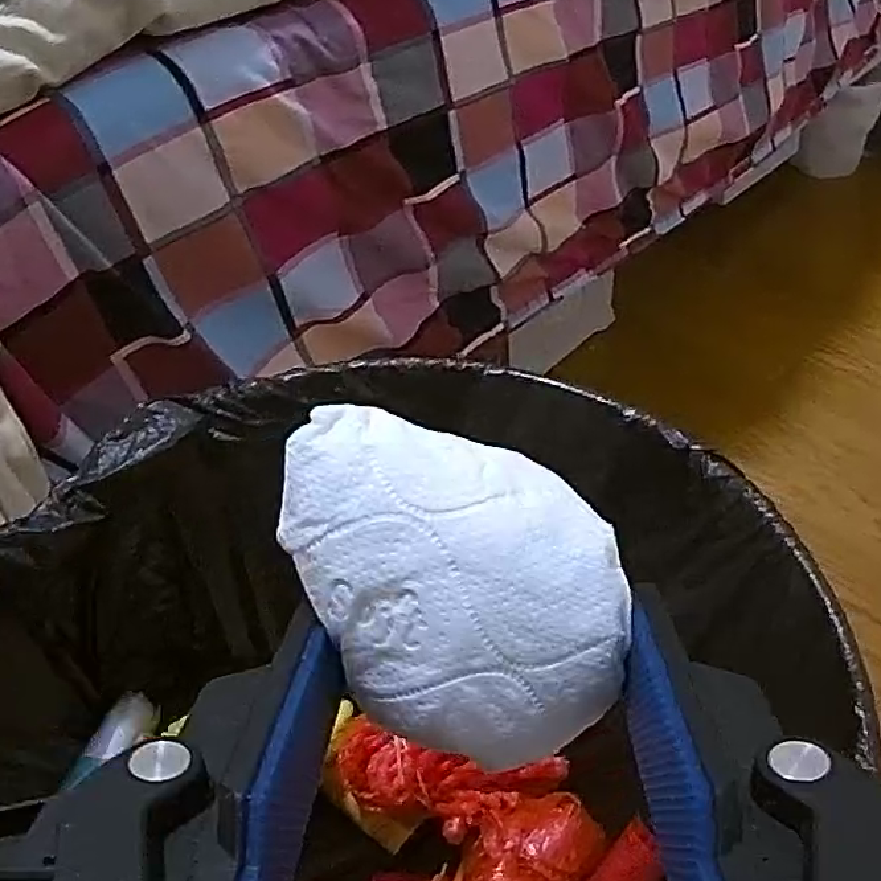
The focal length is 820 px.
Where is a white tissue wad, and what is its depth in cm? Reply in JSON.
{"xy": [463, 581], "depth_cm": 10.1}
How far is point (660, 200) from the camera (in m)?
0.879
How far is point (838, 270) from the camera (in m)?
1.253
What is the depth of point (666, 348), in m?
1.134
